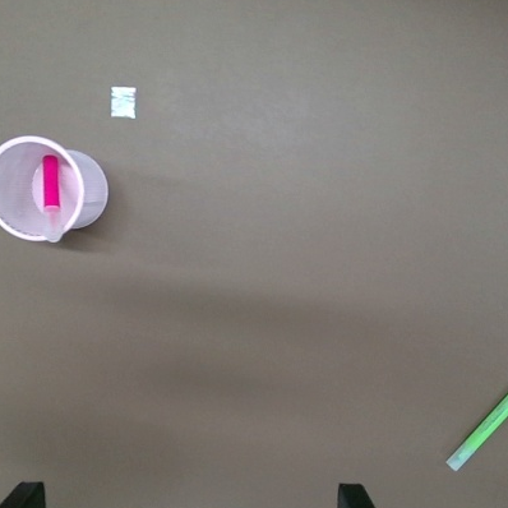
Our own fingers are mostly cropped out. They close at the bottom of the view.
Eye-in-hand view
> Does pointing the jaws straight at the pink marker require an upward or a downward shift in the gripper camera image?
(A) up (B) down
(A)
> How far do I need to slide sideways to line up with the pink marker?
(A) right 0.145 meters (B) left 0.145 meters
(B)
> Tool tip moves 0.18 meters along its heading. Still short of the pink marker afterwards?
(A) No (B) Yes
(B)
